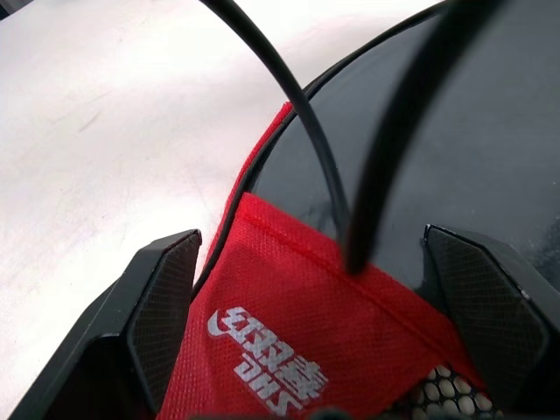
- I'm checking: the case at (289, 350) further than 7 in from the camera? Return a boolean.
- False
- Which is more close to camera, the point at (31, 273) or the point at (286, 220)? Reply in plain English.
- The point at (286, 220), by the look of it.
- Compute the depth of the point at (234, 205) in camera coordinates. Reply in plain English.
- Estimated at 5.4 in.
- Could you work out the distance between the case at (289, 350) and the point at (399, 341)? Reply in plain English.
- 1.1 in or so.
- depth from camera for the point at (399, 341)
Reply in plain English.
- It's roughly 3.5 in from the lens.
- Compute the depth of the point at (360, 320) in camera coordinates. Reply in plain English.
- Approximately 3.6 in.
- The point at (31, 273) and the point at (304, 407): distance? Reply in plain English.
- Approximately 5.9 in.
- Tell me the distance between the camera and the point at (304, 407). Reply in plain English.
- Roughly 3.4 in from the viewpoint.
